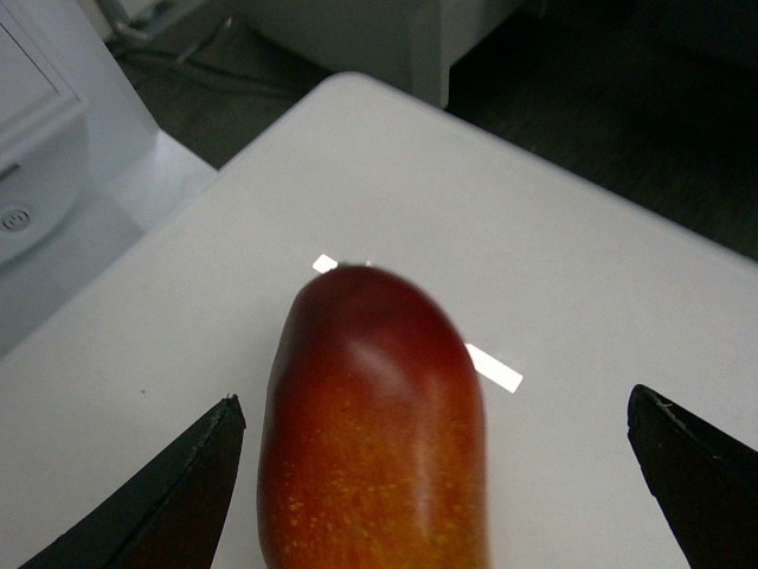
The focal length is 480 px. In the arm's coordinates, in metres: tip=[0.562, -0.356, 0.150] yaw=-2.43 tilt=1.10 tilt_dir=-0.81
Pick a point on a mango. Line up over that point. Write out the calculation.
Mango: at (373, 428)
Going straight down, the gripper lands at: (435, 424)
Offset right in the image ≈ -0.015 m
Offset up in the image ≈ -0.002 m
Image right, in the arm's axes = (cos(yaw), sin(yaw)) = (cos(-2.43), sin(-2.43)) = (-0.757, -0.653)
Image up, in the arm's axes = (-sin(yaw), cos(yaw)) = (0.653, -0.757)
Move = offset right × image right + offset up × image up = -0.015 × (-0.757, -0.653) + (-0.002) × (0.653, -0.757) = (0.010, 0.011) m
New position = tip + move = (0.562, -0.356) + (0.010, 0.011) = (0.572, -0.345) m
Length of the move = √(0.010² + 0.011²) = 0.015 m
Already lined up (within 0.02 m)? 0.015 < 0.02, so yes
